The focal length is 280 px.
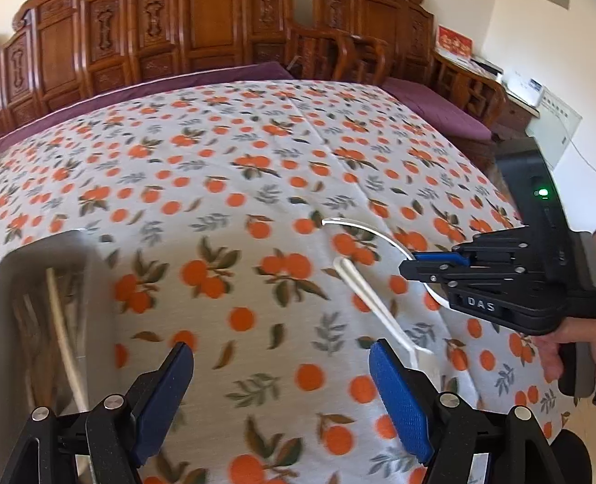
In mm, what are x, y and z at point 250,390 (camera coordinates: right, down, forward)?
(-32, 101, 171)

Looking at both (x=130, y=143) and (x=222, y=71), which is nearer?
(x=130, y=143)

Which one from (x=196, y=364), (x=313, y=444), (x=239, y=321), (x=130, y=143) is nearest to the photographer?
(x=313, y=444)

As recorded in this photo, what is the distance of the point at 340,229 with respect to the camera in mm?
281

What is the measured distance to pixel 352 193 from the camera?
323 mm

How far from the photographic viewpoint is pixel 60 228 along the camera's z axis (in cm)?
24.1

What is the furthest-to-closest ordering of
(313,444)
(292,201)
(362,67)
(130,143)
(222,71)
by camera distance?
(222,71) > (362,67) > (130,143) > (292,201) > (313,444)

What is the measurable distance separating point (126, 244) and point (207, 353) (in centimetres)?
13.9

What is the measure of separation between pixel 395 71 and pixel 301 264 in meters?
1.447

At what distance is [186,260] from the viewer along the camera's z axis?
23.5 centimetres

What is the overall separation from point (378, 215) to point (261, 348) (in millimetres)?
193

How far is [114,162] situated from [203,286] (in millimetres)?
261

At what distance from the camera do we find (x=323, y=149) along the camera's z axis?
0.382 meters

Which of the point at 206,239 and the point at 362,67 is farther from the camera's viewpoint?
the point at 362,67

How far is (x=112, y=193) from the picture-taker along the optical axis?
0.934 ft

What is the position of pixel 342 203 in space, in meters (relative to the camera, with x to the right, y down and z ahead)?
(0.050, -0.043, 0.308)

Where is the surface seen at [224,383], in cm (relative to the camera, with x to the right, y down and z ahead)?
(-5.0, 9.7, 17.1)

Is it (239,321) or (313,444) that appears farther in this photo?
(239,321)

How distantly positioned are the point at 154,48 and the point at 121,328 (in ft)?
3.974

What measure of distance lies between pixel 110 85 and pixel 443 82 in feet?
5.263

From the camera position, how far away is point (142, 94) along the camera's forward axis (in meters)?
0.799

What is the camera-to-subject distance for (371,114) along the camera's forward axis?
1.675 feet

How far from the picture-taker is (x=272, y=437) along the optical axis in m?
0.151
